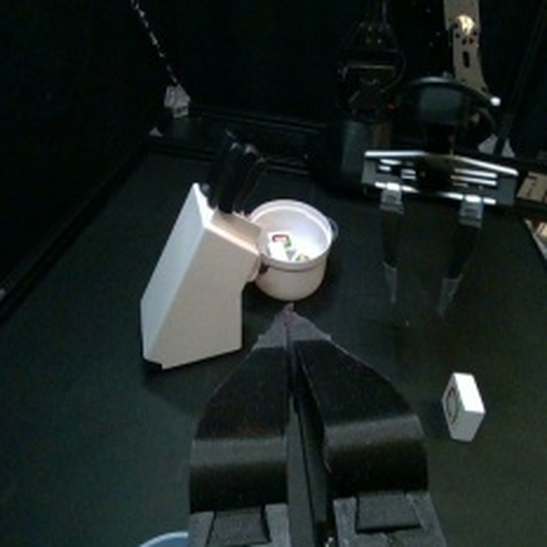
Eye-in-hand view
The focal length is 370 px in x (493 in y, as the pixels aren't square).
1. Find the distance between point (24, 451) and the camera. Use m.
0.368 meters
2. Who is nearer to the camera, point (139, 442) or point (212, 468)?
point (212, 468)
3. What is the distance between the camera and point (12, 416)? Use m.
0.390 meters
4. Depth estimate for point (240, 512), please. Use m.
0.062 meters
